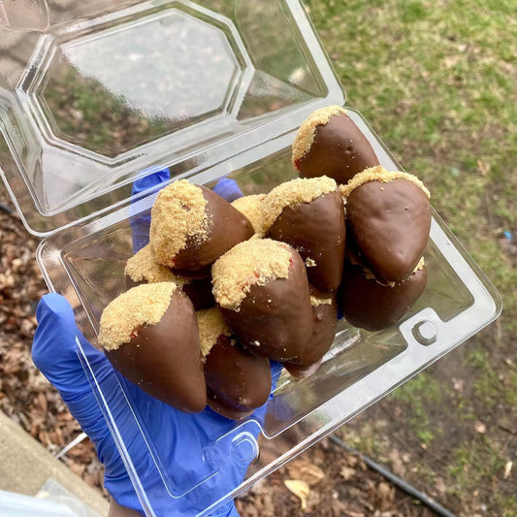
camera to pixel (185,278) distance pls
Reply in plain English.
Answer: 0.32 m from the camera.
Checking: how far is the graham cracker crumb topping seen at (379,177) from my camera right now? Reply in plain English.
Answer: Depth: 0.31 m.
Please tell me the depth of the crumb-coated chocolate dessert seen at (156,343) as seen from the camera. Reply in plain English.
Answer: Close to 0.29 m.
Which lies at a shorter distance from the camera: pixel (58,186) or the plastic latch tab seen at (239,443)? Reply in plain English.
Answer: The plastic latch tab seen at (239,443) is nearer the lens.
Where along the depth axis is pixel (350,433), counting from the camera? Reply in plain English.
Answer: It's 0.46 m away.
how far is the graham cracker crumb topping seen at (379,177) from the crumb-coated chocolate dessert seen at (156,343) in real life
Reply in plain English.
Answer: Roughly 0.10 m in a straight line.
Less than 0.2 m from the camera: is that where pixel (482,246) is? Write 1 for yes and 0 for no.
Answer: 0
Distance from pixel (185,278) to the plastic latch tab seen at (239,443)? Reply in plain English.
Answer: Close to 0.08 m.
